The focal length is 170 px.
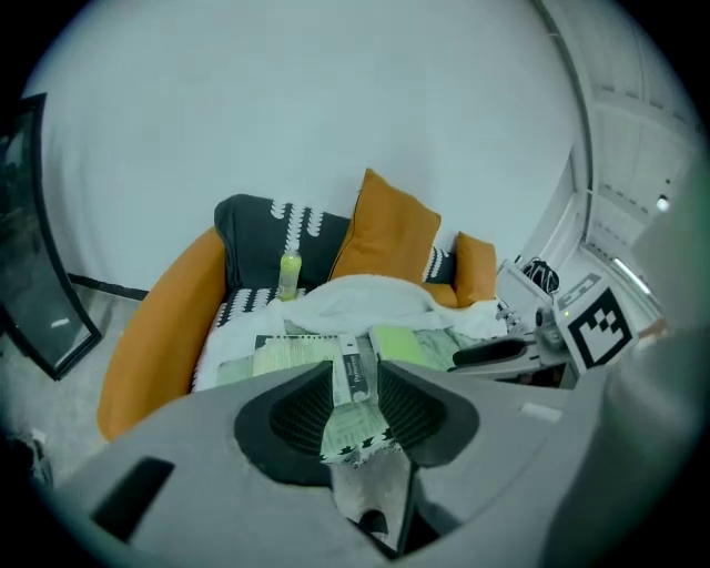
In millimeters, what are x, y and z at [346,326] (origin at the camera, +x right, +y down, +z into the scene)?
(-24, 133, 452)

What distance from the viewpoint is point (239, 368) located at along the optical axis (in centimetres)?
29.1

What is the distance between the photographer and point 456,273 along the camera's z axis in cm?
88.5

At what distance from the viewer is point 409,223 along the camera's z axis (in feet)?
1.72

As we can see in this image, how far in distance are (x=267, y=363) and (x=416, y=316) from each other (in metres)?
0.49

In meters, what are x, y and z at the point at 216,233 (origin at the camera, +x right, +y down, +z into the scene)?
(-0.446, -0.147, 0.436)

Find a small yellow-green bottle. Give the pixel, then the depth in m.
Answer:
[290,274], 0.493 m

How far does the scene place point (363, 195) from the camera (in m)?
0.52

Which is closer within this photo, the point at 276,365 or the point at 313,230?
the point at 276,365

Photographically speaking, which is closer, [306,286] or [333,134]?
[333,134]

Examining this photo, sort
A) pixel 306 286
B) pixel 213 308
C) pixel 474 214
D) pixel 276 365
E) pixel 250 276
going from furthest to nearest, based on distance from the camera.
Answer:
pixel 474 214 → pixel 306 286 → pixel 250 276 → pixel 213 308 → pixel 276 365

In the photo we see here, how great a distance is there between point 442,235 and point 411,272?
1.447ft

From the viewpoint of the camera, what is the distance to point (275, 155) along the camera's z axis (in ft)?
1.44

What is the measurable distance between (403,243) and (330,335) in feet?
1.18

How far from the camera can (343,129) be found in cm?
44.2

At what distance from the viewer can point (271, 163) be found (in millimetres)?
448

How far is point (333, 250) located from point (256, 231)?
10.86 inches

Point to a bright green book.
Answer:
(398, 343)

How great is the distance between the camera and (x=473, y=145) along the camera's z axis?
55.4cm

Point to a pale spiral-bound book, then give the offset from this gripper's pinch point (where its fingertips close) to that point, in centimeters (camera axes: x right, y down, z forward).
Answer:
[292, 355], offset (-15.0, 11.9, 23.2)
